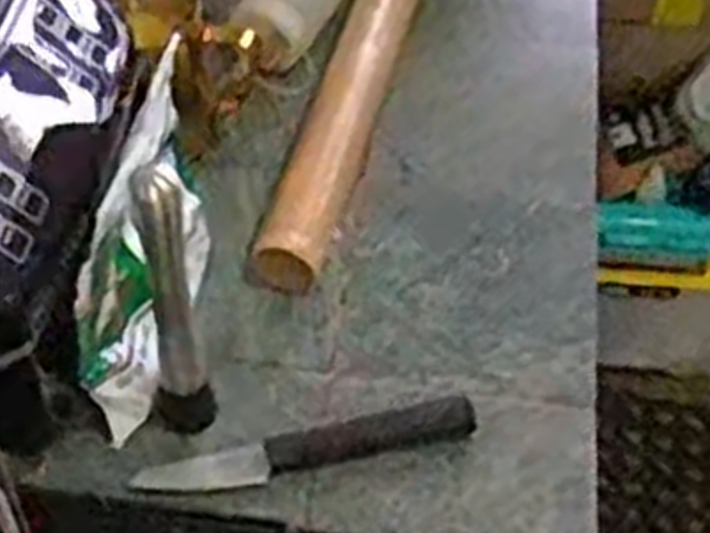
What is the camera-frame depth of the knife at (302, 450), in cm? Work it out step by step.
Edge pixels: (132, 490), (475, 410)
True size across the line of sight: about 19.3 cm
Size in pixels = sqrt((475 - 132)^2 + (490 - 410)^2) = 352 px
Focal length: about 1300 px
Distance from the camera = focal length * true size / size in pixels = 1300 * 19.3 / 352 = 71.3 cm
